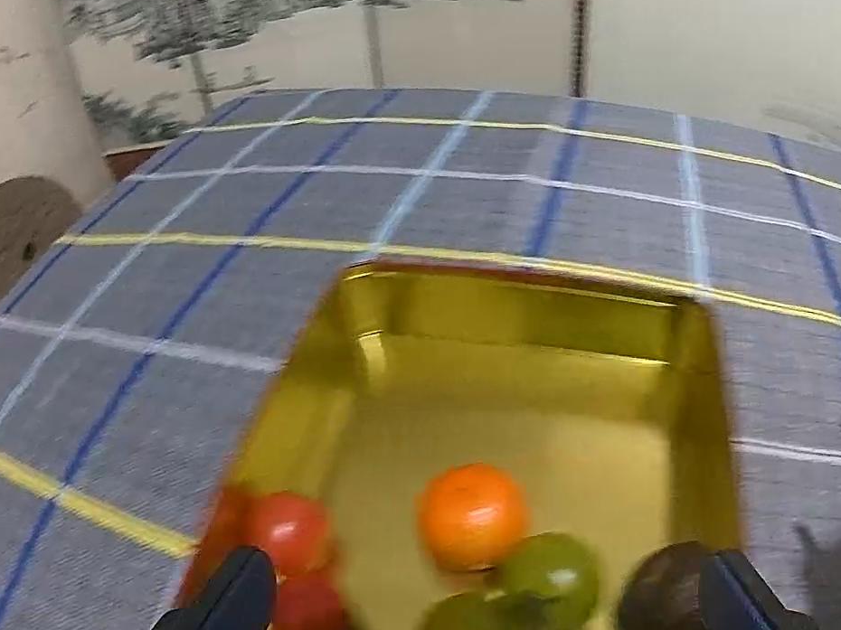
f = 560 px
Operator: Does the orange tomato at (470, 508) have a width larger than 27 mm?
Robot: Yes
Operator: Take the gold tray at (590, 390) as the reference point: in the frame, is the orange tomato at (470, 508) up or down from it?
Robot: down
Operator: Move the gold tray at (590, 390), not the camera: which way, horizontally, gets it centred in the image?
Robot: left
